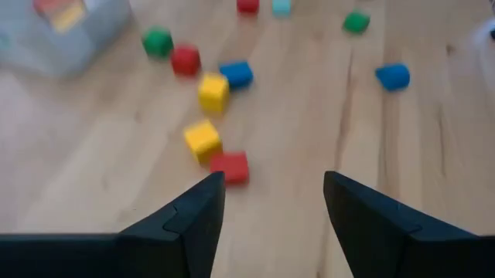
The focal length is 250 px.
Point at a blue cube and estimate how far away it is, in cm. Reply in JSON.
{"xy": [236, 70], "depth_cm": 32.5}
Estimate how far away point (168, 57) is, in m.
0.37
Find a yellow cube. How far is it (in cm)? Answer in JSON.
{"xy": [202, 136], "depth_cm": 26.1}
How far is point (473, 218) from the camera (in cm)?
25.1
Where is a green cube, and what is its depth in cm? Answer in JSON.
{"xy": [157, 38], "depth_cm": 34.3}
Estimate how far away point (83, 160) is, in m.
0.28
